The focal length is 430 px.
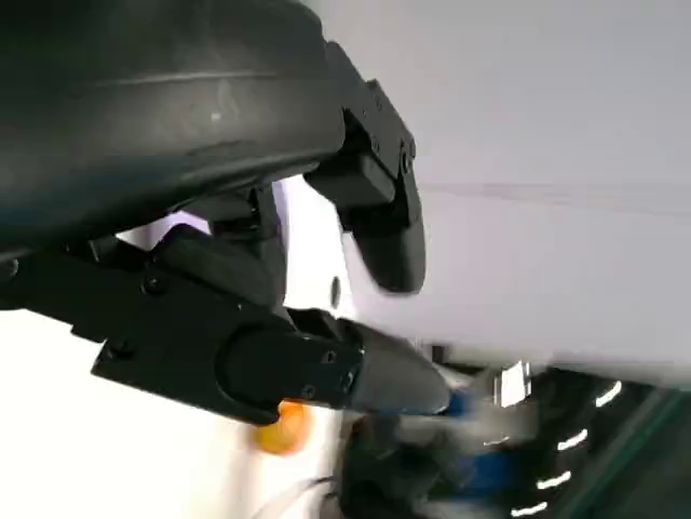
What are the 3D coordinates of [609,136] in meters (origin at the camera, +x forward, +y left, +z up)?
(0.482, -0.295, 0.143)

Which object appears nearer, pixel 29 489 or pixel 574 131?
pixel 29 489

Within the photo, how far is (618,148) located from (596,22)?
14.7cm

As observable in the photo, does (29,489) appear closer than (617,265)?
Yes

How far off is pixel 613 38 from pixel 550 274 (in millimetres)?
321

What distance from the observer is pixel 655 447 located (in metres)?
1.626

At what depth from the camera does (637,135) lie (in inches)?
18.59

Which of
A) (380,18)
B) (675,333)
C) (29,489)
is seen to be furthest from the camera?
(675,333)

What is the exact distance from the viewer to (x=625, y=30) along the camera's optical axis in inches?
16.04

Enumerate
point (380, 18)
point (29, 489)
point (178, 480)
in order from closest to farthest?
1. point (29, 489)
2. point (178, 480)
3. point (380, 18)

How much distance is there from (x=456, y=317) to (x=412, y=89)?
389mm

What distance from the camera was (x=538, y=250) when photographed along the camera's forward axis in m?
0.605

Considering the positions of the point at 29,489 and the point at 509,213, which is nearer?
the point at 29,489

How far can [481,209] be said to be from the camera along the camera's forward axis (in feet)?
1.908

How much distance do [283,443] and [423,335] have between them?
1.362 feet

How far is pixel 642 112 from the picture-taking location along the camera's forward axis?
1.496ft

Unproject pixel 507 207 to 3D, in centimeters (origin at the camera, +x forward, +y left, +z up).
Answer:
(57.1, -21.1, 7.3)

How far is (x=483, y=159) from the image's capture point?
1.755 feet

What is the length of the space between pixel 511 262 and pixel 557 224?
0.087 meters

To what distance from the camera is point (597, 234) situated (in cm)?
56.7

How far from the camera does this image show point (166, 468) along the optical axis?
0.296 meters

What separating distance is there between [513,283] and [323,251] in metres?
0.295

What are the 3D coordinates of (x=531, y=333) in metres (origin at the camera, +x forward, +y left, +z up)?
(0.709, -0.302, -0.121)
